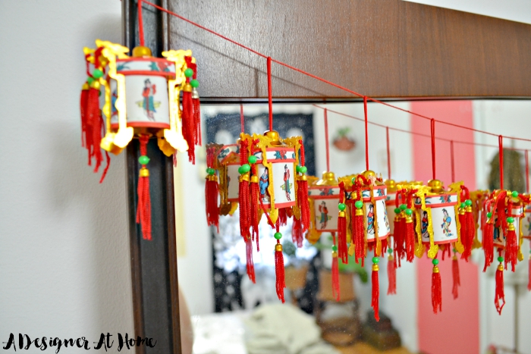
distance camera the red string located at (270, 93)
A. 94 centimetres B. 151 centimetres C. 244 centimetres D. 58 centimetres
-> D
How do the red tassel located at (144, 194) and point (337, 134) compare, which is closer to the camera?
A. the red tassel located at (144, 194) B. point (337, 134)
-> A
Would point (116, 61) be farther from the viewpoint than point (348, 294)?
A. Yes B. No
-> B
closer to camera: the hanging lantern garland located at (135, 108) or point (447, 50)?
A. point (447, 50) B. the hanging lantern garland located at (135, 108)
-> B
What's the length of the vector from the red tassel located at (144, 194) to the red string located at (270, 93)?
A. 9 centimetres B. 14 centimetres
-> B
how far point (348, 294) from the hanging lantern garland located at (135, 108)
A. 31 centimetres B. 18 centimetres C. 11 centimetres D. 6 centimetres
-> A
